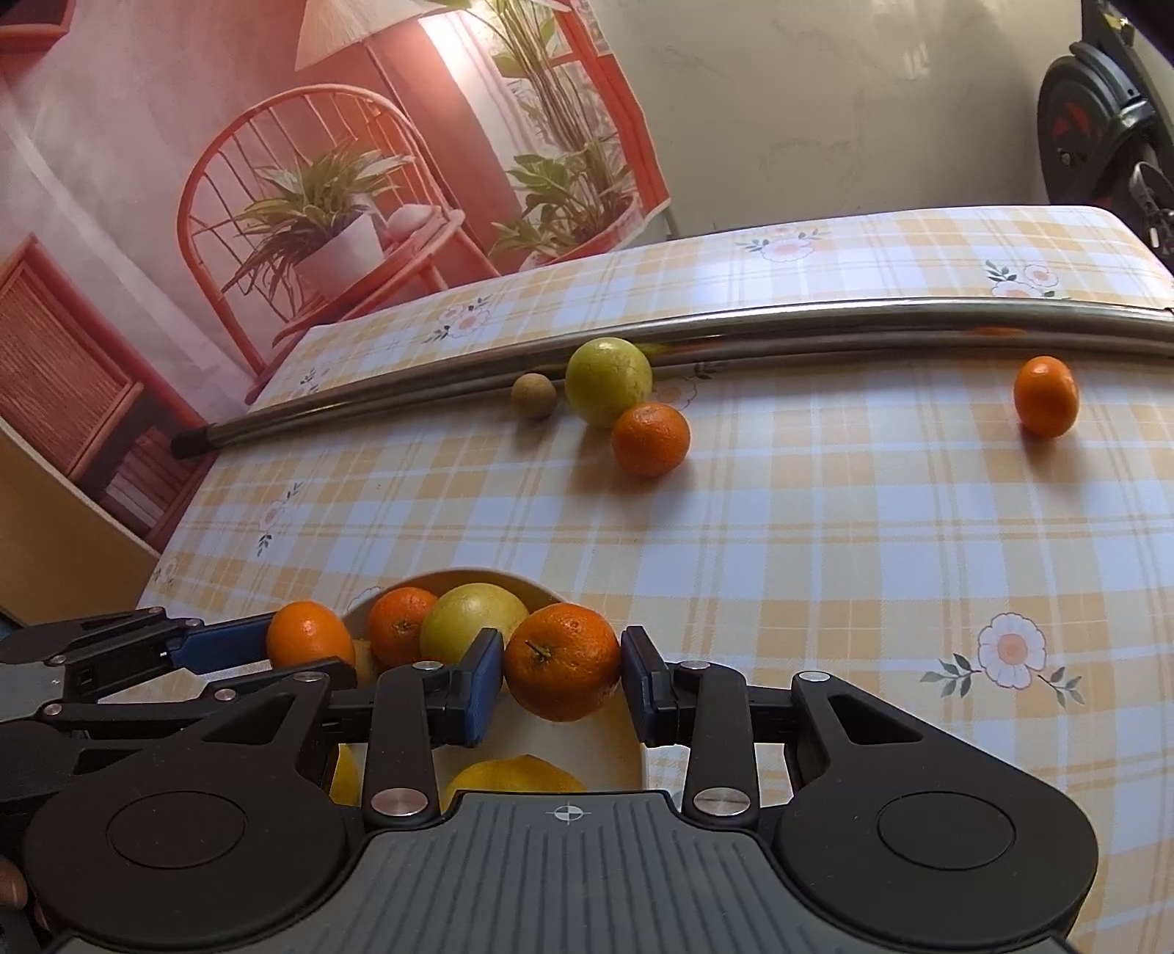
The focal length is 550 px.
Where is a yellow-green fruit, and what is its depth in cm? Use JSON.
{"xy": [609, 372], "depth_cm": 26.7}
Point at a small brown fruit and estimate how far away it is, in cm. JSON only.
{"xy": [532, 395], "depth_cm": 31.5}
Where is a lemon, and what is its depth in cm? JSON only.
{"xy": [527, 773], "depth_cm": 15.6}
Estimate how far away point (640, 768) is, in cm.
16.2
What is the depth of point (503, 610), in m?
0.208
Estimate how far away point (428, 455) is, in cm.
35.5
